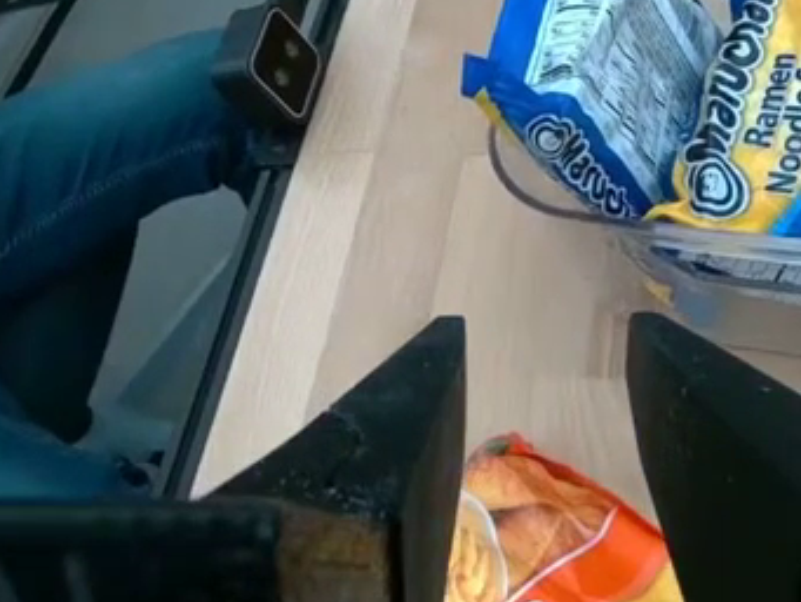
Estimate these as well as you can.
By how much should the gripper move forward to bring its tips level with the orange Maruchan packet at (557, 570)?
2.6 in
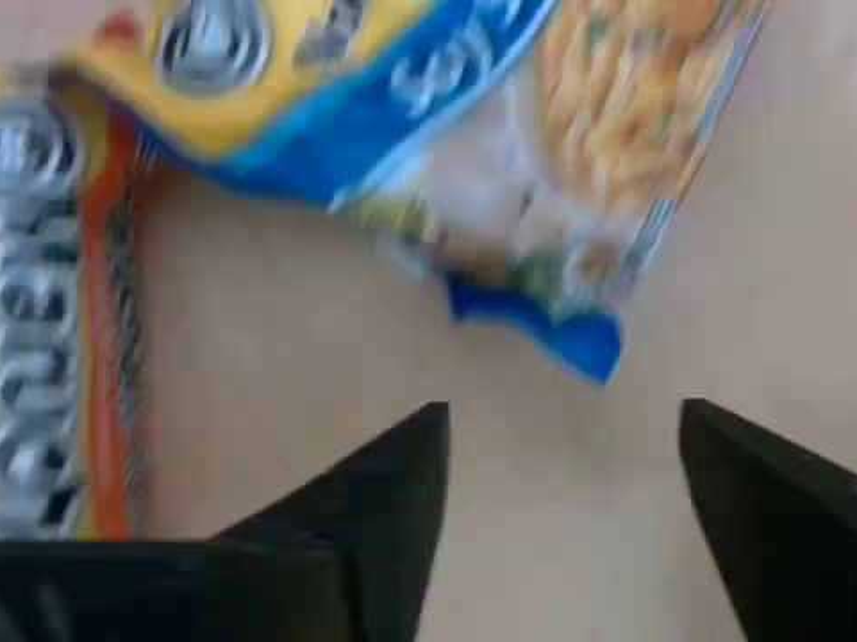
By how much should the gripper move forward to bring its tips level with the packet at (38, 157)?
0.5 in
